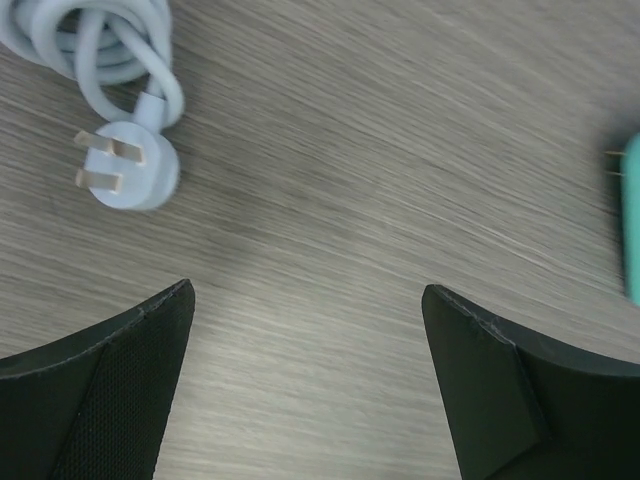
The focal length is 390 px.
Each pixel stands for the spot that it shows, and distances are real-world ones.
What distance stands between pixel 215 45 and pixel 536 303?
254 millimetres

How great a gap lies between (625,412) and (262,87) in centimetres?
18.4

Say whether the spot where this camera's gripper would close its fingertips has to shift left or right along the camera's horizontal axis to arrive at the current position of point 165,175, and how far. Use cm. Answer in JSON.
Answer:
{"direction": "left", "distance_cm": 6.3}

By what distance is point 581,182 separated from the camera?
258mm

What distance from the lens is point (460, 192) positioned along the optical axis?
0.235m

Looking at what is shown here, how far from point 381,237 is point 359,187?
0.105 feet

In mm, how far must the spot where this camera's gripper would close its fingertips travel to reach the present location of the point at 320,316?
80

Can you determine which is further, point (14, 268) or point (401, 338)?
point (401, 338)

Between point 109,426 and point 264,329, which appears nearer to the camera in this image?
point 109,426

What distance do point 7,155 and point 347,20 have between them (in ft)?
0.556

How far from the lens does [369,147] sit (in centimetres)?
21.3

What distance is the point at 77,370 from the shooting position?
76 mm

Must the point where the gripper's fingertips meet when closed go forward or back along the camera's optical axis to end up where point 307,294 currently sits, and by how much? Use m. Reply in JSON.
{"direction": "forward", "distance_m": 0.071}

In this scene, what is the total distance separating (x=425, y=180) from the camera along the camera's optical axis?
227mm

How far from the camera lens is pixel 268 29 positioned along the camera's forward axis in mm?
188

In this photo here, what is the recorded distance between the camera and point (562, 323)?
279 mm

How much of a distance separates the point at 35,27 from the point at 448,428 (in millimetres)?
305

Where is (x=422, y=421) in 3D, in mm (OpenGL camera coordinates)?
(68, -120, -262)

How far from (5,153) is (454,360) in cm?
19.9

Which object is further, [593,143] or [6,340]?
[593,143]

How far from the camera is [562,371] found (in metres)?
0.069

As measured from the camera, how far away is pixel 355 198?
0.217m

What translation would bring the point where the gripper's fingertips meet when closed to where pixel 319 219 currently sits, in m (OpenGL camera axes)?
(0.003, 0.030, -0.064)

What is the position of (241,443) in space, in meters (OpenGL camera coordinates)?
(-0.046, -0.118, -0.228)

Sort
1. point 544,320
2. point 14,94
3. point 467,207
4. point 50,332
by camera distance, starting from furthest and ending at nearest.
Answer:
point 544,320 → point 467,207 → point 50,332 → point 14,94

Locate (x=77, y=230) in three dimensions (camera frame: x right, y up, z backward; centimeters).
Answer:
(-11.4, 0.5, -18.2)

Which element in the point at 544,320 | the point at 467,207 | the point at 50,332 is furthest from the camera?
the point at 544,320
